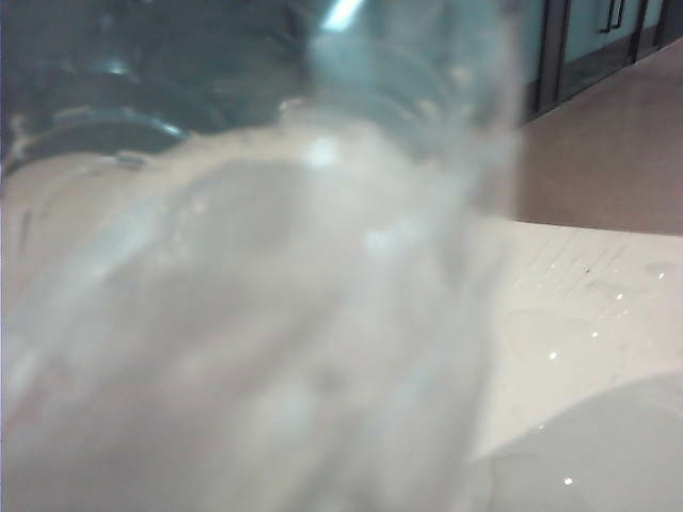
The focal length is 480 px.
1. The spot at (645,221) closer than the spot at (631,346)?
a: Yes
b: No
b
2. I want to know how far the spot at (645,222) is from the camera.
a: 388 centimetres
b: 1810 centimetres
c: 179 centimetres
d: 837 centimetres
c
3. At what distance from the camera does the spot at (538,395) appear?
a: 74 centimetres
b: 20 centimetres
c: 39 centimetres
b
